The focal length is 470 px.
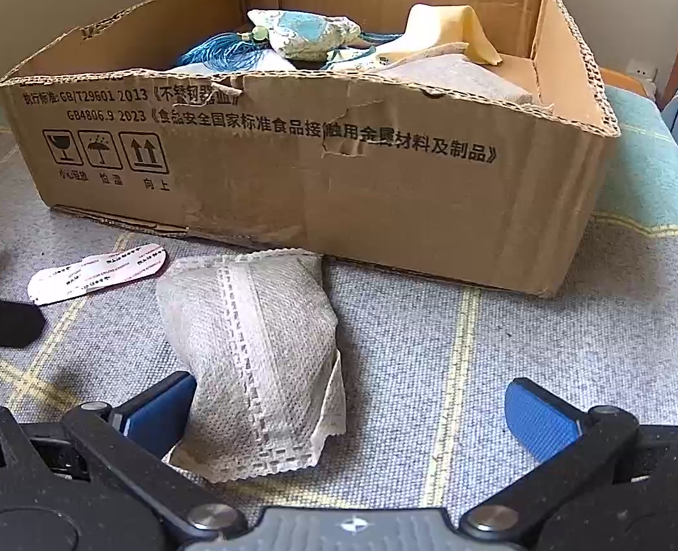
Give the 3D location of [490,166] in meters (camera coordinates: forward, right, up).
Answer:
(0.136, 0.046, 0.033)

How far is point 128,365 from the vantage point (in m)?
0.161

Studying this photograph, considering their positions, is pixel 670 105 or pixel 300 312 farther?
pixel 670 105

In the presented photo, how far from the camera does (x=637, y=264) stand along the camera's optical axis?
0.187 m

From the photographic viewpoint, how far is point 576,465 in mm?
68

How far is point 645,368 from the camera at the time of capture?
0.503ft

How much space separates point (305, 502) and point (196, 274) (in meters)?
0.088

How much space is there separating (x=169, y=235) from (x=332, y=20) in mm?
199

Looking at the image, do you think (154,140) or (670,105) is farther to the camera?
(670,105)

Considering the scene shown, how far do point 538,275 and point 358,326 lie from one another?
0.226ft

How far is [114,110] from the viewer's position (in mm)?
159

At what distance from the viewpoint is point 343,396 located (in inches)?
5.66

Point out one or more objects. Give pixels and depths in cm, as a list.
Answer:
- blue tassel (224, 52): 25.7 cm

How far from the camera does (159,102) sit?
15.2 centimetres

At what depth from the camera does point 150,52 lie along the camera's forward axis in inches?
10.52

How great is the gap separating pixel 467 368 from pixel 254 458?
0.261 feet

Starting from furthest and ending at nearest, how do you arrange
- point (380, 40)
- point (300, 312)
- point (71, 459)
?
point (380, 40)
point (300, 312)
point (71, 459)

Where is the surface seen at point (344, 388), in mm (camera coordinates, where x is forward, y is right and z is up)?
(158, 2, -38)
